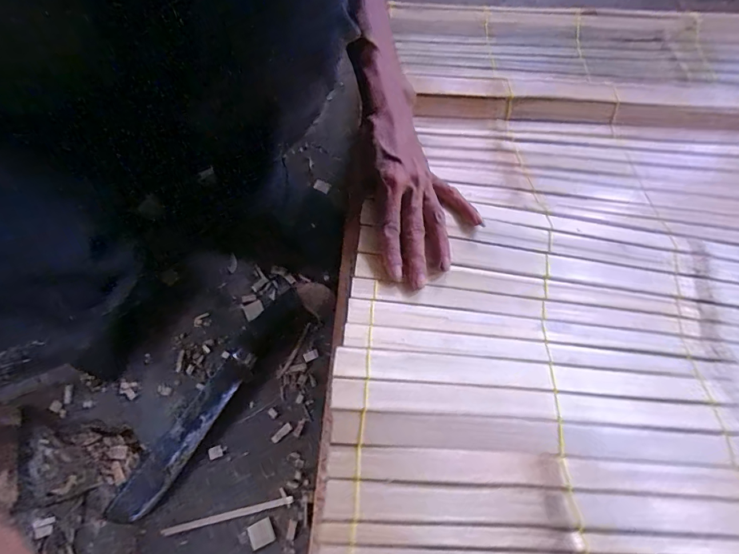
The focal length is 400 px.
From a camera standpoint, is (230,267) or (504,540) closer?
(504,540)

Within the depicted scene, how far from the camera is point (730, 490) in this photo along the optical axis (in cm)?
31.3

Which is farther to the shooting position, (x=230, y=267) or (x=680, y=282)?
(x=230, y=267)

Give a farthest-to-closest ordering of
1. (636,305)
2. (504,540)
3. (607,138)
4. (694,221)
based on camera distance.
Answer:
(607,138)
(694,221)
(636,305)
(504,540)

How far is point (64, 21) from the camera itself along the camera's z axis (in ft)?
1.473

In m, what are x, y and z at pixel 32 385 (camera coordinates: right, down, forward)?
(-0.407, 0.131, 0.489)

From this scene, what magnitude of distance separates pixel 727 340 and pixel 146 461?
62.0cm

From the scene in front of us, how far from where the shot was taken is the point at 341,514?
0.291 m

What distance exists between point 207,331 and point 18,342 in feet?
1.116

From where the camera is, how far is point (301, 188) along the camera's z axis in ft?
1.898

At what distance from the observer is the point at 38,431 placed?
471 millimetres

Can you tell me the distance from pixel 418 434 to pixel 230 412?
0.255 metres

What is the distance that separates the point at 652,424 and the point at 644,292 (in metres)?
0.134

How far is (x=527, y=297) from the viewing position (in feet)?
1.270

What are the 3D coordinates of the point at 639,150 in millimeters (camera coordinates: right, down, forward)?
(342, -161, 513)

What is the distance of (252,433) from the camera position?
0.462 meters

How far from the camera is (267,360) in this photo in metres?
0.494

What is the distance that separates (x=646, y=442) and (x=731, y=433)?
78mm

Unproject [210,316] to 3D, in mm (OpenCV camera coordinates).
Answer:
(-205, 50, 521)

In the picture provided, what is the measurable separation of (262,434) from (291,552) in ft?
0.398

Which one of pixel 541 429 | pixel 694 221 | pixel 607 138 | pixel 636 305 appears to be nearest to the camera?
pixel 541 429

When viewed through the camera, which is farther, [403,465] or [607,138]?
[607,138]

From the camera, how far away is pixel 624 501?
11.93 inches
